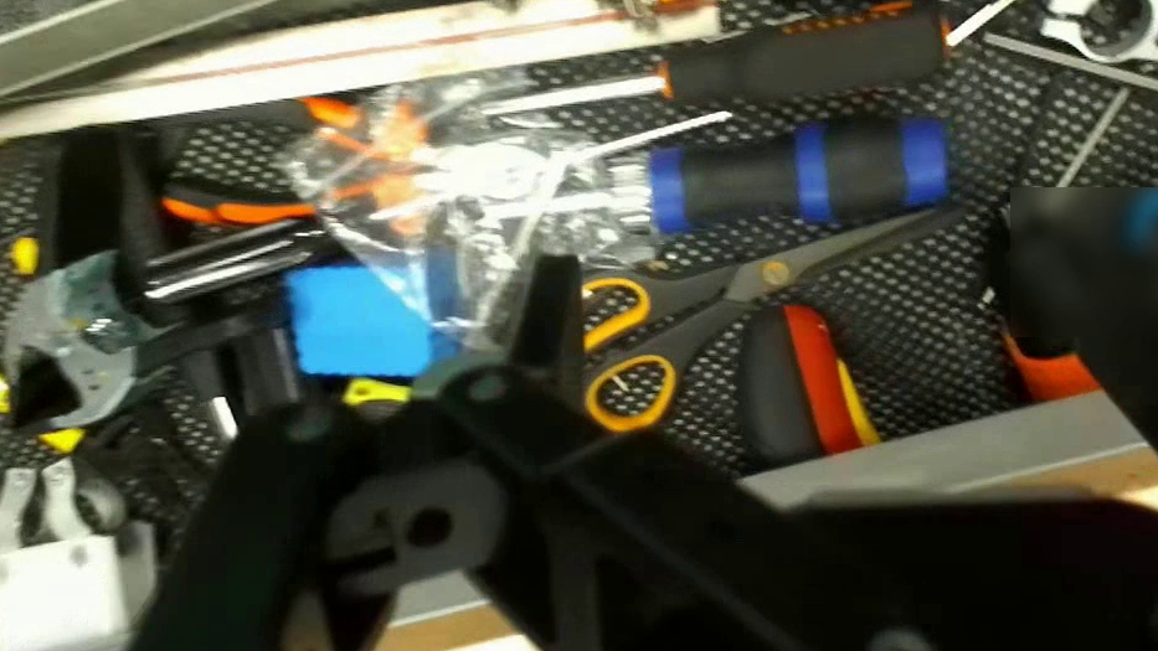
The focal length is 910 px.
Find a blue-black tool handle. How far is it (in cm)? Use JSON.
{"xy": [766, 174], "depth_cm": 37.0}
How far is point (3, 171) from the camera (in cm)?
43.0
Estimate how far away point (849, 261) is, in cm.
39.5
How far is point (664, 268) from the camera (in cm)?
40.8
